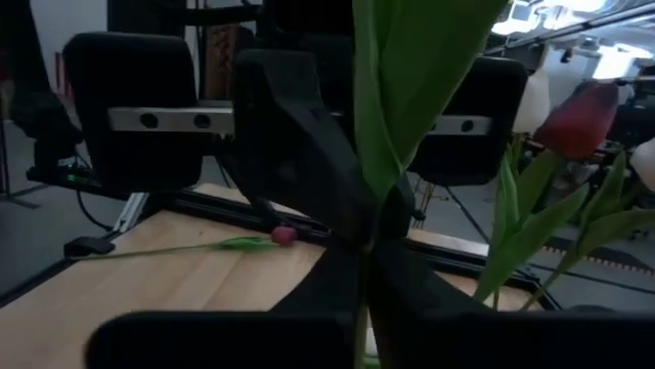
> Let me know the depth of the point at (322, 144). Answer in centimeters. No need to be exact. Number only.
10
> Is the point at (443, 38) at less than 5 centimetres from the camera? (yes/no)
No.
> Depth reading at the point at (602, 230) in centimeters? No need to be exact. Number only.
24
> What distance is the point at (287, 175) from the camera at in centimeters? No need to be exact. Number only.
11
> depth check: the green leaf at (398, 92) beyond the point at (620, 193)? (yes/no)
No.
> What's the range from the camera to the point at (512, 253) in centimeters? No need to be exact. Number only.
21
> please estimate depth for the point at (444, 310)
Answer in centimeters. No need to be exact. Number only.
6
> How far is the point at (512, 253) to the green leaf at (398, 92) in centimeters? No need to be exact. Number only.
17
